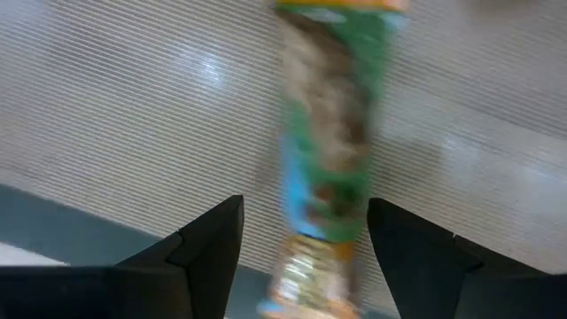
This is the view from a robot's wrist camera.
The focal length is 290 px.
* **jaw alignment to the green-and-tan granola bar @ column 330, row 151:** 6 mm to the right, 24 mm up
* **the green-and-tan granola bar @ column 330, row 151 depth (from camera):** 103 mm
